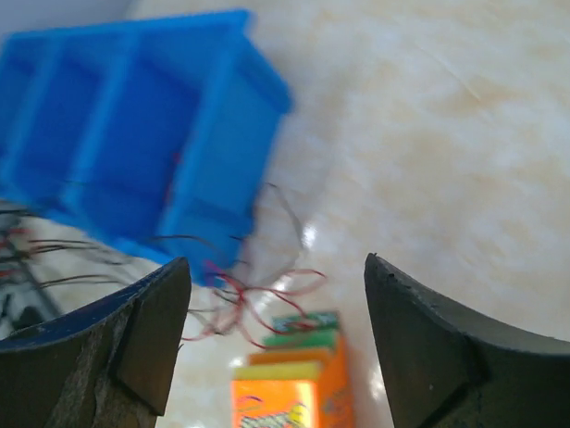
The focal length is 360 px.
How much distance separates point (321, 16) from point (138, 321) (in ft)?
1.351

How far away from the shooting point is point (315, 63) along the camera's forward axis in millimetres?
397

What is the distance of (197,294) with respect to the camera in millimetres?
399

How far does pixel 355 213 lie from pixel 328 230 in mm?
31

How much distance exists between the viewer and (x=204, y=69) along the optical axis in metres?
0.402

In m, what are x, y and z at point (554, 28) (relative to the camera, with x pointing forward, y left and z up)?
(0.291, -0.220, 0.151)

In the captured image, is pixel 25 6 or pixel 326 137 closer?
pixel 326 137

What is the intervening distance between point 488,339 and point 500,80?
305 millimetres

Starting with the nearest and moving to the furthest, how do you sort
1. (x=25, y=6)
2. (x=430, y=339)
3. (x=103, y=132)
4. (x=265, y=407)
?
(x=430, y=339) < (x=265, y=407) < (x=103, y=132) < (x=25, y=6)

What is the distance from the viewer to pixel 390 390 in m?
0.114

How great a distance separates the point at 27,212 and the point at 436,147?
0.642 metres

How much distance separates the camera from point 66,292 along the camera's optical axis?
511mm

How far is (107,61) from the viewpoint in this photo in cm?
46.3

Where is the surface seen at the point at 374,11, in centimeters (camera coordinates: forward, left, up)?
(37.7, -9.4, 21.2)

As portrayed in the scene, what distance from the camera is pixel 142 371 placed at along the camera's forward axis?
0.096 m

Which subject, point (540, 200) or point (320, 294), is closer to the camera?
point (540, 200)

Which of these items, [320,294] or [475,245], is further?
[320,294]

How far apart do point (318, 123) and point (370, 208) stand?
0.109 m

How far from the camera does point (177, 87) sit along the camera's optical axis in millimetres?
430

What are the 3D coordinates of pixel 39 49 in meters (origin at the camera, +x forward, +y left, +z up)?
(0.501, 0.341, 0.228)

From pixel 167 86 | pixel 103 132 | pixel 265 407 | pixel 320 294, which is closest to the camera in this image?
pixel 265 407

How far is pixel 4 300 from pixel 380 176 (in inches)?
23.87

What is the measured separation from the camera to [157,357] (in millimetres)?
107
